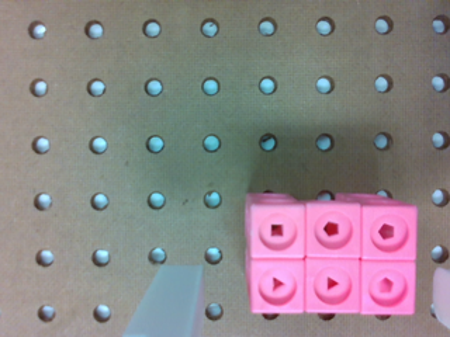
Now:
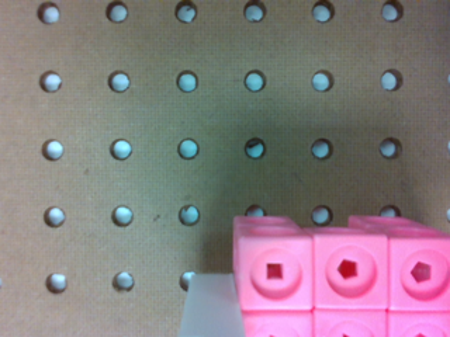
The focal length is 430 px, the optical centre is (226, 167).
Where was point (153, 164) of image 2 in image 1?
[182, 157]
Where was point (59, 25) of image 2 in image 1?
[103, 40]
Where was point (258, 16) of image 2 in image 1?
[270, 30]
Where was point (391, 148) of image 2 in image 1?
[384, 141]
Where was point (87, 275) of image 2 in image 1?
[127, 251]
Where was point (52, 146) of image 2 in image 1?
[97, 142]
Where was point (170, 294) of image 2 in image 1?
[197, 266]
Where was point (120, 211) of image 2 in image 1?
[154, 196]
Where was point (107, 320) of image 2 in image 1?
[144, 289]
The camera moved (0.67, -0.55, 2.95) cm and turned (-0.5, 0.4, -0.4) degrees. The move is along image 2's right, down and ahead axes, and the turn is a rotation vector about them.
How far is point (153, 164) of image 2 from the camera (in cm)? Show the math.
Same point in image 1: (182, 157)
Lens distortion: small
With the camera's turn undone = (182, 157) rotated by (0.5, -0.4, 0.4) degrees = (179, 153)
Parallax in x = 179 − 153 = 26 px
Pixels from centre = 179 − 226 = -47 px
Depth = (focal length × move right − pixels from centre × move ahead) ÷ parallax = (430 × 0.67 − (-47) × 2.95) ÷ 26 = (288.1 − (-138.65)) ÷ 26 = 426.75 ÷ 26 = 16.4 cm
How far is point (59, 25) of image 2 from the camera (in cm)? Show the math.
Same point in image 1: (103, 40)
Lens distortion: small
With the camera's turn undone = (103, 40) rotated by (0.5, -0.4, 0.4) degrees = (100, 35)
Parallax in x = 100 − 59 = 41 px
Pixels from centre = 100 − 226 = -126 px
Depth = (focal length × move right − pixels from centre × move ahead) ÷ parallax = (430 × 0.67 − (-126) × 2.95) ÷ 41 = (288.1 − (-371.7)) ÷ 41 = 659.8 ÷ 41 = 16.1 cm
